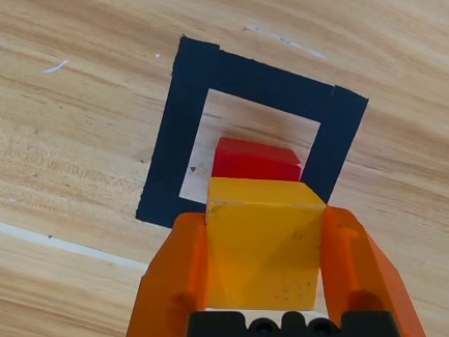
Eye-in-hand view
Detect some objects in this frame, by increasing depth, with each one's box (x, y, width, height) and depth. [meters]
1. red block: [212, 137, 90, 44], 0.180 m
2. black square tape frame: [136, 37, 232, 190], 0.210 m

